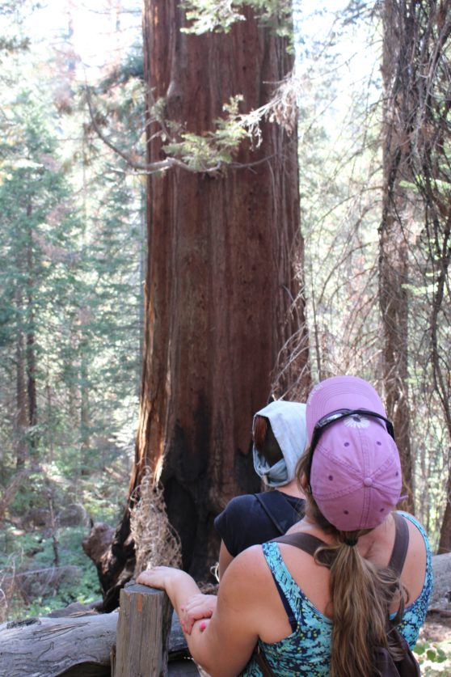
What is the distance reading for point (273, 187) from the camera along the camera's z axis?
6.41m

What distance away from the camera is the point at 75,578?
12.3 m

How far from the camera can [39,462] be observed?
640 inches

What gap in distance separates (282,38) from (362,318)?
336 centimetres

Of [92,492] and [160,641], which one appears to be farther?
[92,492]

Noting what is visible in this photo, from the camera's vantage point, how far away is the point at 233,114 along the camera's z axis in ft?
20.1

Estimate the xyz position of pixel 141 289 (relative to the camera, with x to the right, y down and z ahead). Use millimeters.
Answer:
(-2592, -1513, 21219)

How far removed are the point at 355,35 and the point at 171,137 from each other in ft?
7.12

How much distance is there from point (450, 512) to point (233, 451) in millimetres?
2362

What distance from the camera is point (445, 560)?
389cm

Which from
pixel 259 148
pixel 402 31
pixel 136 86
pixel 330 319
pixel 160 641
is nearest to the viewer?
pixel 160 641

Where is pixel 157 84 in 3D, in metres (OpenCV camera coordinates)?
(-0.68, -2.53, 6.90)

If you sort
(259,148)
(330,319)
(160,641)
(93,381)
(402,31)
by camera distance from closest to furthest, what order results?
(160,641) → (402,31) → (330,319) → (259,148) → (93,381)

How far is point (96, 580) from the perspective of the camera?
40.1 ft

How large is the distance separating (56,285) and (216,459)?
45.0 ft

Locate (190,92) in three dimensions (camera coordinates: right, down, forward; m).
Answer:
(-0.34, -2.34, 6.59)

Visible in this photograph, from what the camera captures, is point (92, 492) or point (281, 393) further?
point (92, 492)

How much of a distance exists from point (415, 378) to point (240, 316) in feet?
7.90

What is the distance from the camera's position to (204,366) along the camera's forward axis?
643cm

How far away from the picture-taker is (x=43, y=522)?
1708 cm

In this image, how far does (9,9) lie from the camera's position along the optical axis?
11.0 m

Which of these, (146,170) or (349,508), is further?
(146,170)

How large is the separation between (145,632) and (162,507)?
13.5 ft
